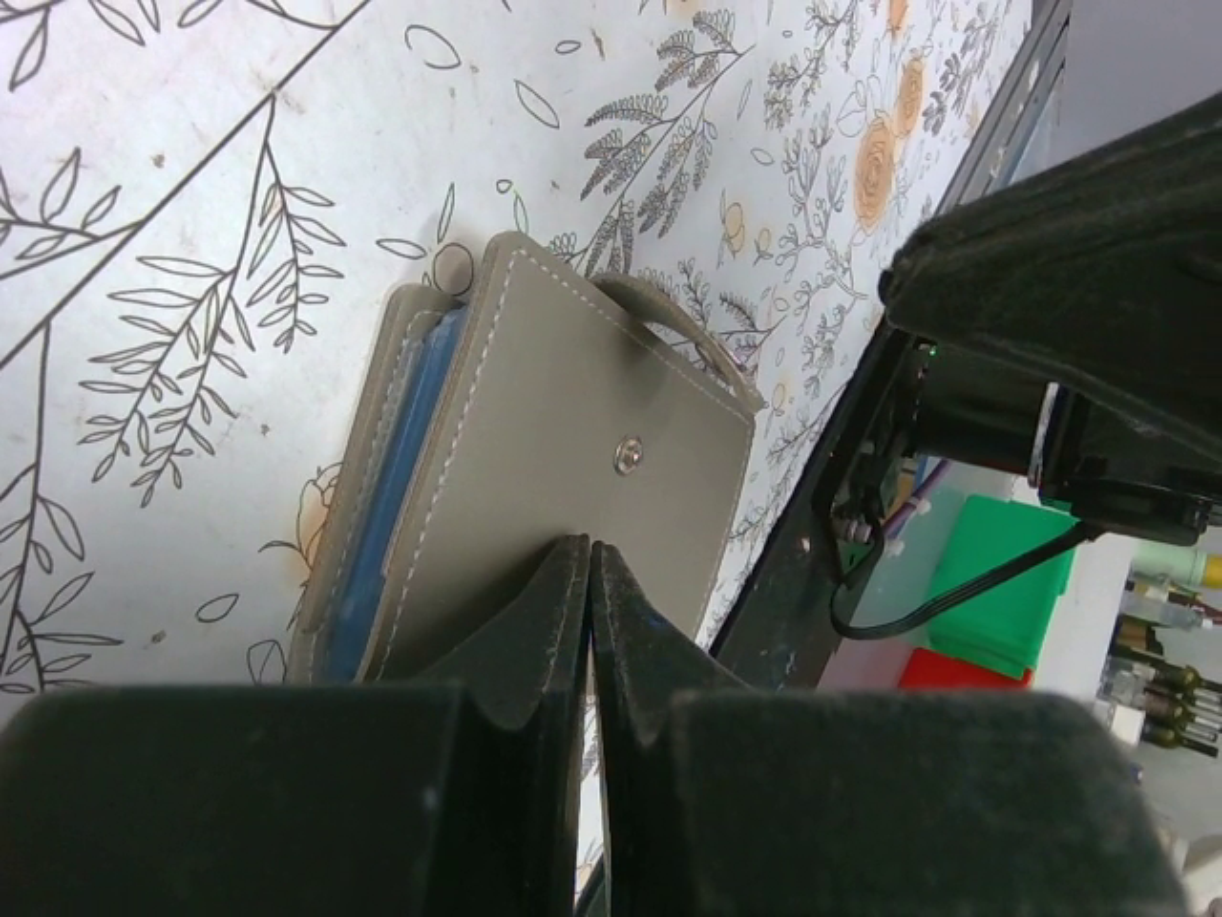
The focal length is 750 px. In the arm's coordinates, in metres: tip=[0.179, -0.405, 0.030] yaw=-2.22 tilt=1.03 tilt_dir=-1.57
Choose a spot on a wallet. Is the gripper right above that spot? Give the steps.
Wallet: pixel (527, 415)
Spot straight below the gripper: (523, 533)
Error right in the image ≈ -0.016 m
Error up in the image ≈ 0.033 m
Image right, in the arm's axes = (cos(yaw), sin(yaw)) = (cos(-2.22), sin(-2.22)) = (-0.605, -0.797)
Image up, in the arm's axes = (-sin(yaw), cos(yaw)) = (0.797, -0.605)
Move = error right × image right + error up × image up = -0.016 × (-0.605, -0.797) + 0.033 × (0.797, -0.605) = (0.036, -0.007) m
Target = tip + move = (0.179, -0.405) + (0.036, -0.007) = (0.215, -0.412) m
Length of the move = √(0.036² + (-0.007)²) = 0.037 m
Lined up (within 0.02 m)? 0.037 ≥ 0.02, so no
